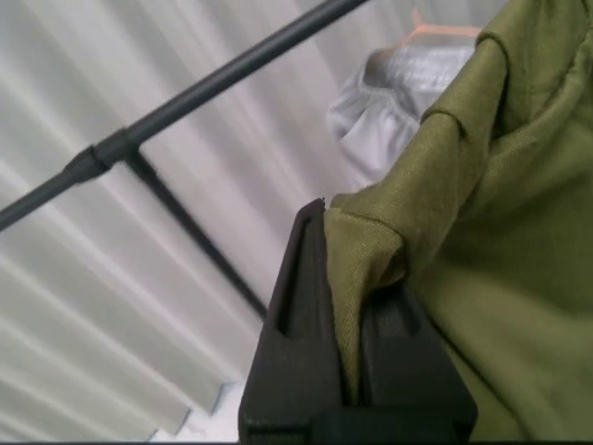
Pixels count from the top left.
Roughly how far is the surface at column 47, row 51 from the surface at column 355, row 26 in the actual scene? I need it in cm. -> roughly 76.3 centimeters
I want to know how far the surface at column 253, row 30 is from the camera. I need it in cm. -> roughly 101.7 centimeters
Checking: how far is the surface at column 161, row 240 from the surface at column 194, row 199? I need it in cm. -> roughly 17.8 centimeters
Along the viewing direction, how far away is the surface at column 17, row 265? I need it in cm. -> roughly 114.4 centimeters
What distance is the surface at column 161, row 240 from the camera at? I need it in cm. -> roughly 126.2 centimeters
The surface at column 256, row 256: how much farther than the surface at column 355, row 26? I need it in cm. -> roughly 32.3 centimeters
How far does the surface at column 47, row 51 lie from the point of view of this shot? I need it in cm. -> roughly 94.2 centimeters
